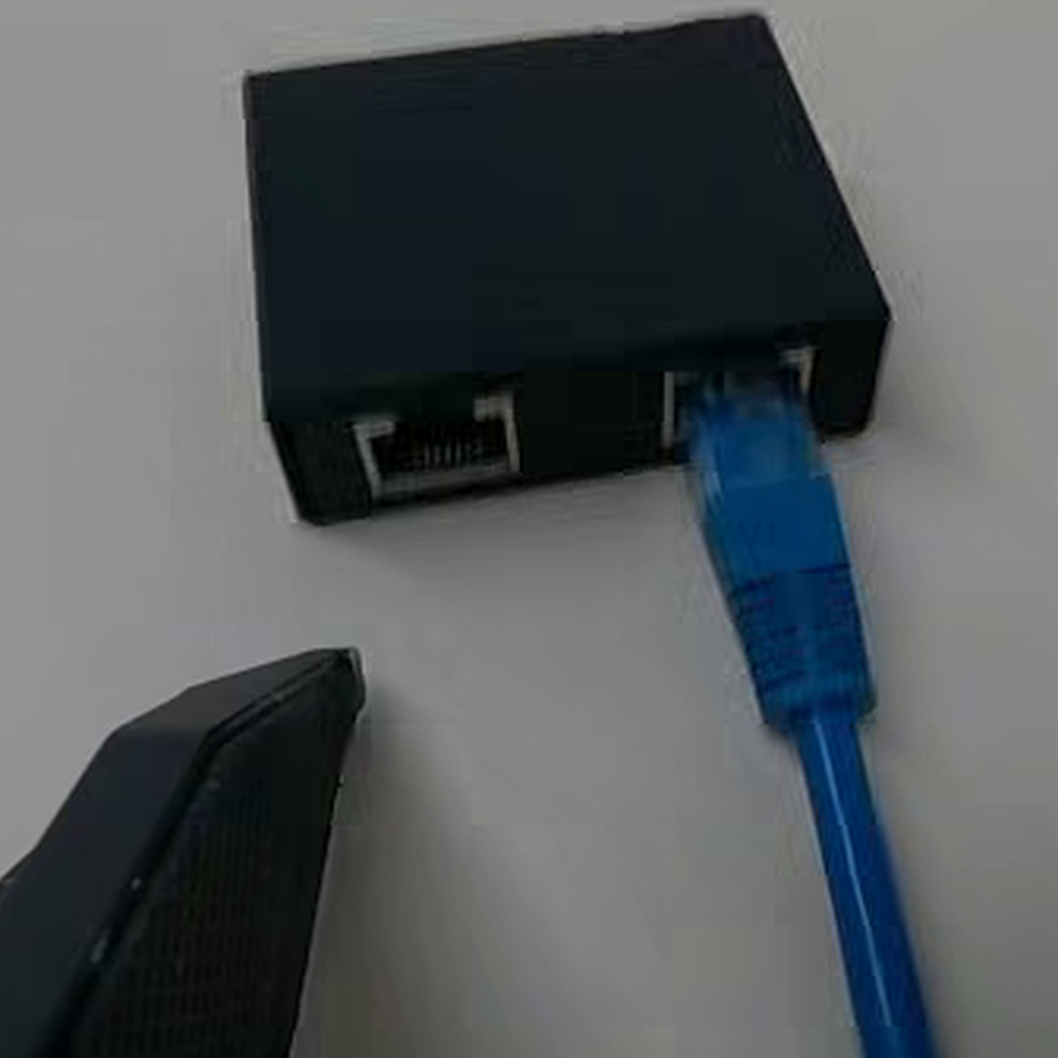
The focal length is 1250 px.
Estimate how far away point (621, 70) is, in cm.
13.1
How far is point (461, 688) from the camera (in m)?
0.113
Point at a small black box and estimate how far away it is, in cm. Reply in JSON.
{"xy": [546, 247], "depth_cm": 11.7}
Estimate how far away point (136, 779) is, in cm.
7.0
